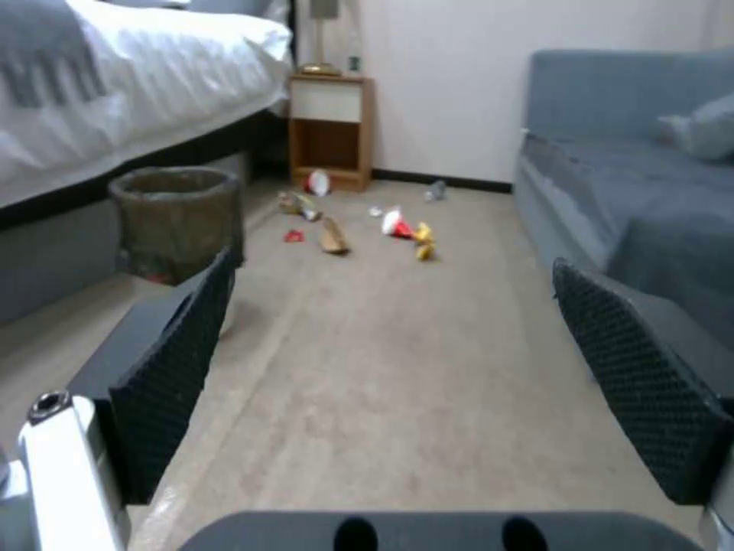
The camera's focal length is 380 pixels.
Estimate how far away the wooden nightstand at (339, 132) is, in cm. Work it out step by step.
Real size ~ 42.4 cm
Edge pixels: (289, 131), (372, 134)
Size in the image = sqrt((372 - 289)**2 + (134 - 131)**2) = 83 px
Distance from the camera = focal length * real size / size in the image = 380 * 42.4 / 83 = 194.1 cm
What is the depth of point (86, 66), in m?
0.829
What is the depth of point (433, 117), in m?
2.012
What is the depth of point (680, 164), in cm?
102.2
